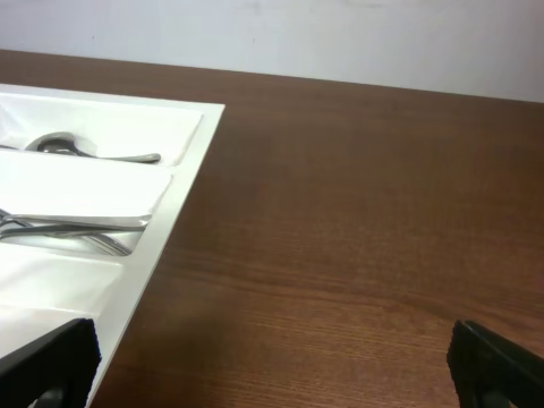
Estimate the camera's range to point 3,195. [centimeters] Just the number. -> 33.6
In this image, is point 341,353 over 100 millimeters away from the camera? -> Yes.
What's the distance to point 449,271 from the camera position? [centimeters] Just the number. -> 30.6
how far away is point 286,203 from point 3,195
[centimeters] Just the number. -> 26.3
